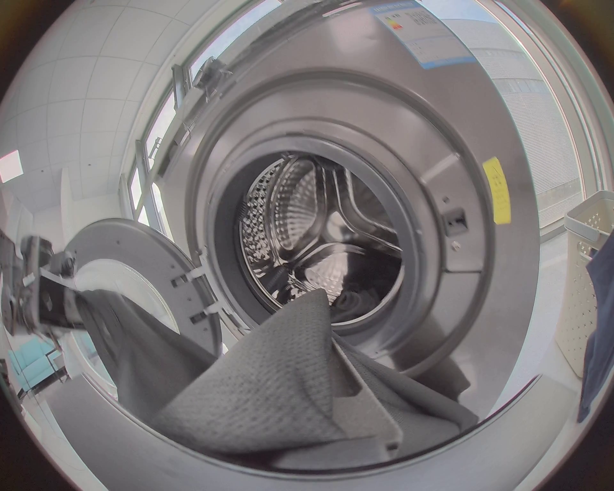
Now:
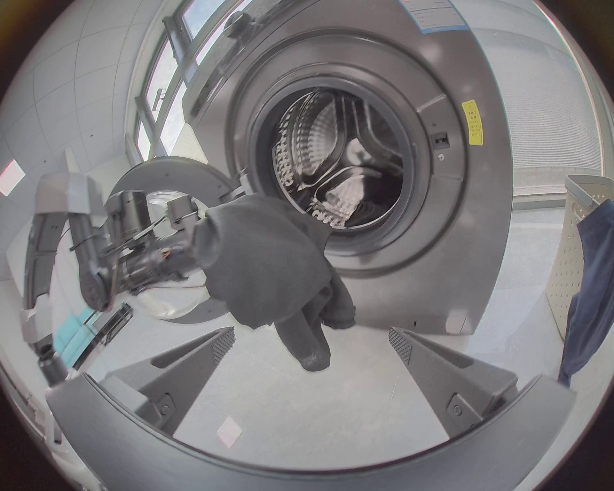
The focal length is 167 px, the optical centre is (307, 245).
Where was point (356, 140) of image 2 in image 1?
[337, 213]
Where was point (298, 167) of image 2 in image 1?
[275, 240]
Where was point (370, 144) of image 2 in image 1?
[352, 217]
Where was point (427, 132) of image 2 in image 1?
[436, 211]
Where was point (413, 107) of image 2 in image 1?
[415, 176]
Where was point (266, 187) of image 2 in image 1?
[228, 270]
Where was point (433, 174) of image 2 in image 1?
[444, 269]
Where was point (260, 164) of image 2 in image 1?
[220, 243]
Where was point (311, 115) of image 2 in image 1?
[290, 184]
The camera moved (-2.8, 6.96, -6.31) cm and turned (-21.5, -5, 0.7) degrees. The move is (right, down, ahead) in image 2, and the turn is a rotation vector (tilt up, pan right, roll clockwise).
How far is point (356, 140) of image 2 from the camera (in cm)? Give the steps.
Match in image 1: (337, 213)
Lens distortion: too large to triangulate
Estimated depth ≈ 42.9 cm
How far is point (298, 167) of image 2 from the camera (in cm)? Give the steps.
Match in image 1: (275, 240)
Lens distortion: small
Without the rotation = (275, 240) rotated by (21.5, 5, -0.7) degrees = (288, 174)
Disparity in x = 288 - 298 = -10 px
Pixels from centre = 288 - 307 = -19 px
Depth = (focal length · move right - pixels from centre · move ahead) / disparity = (167 · (-2.8) - (-19) · (-6.31)) / (-10) = (-467.6 - 119.89) / (-10) = -587.49 / (-10) = 58.7 cm
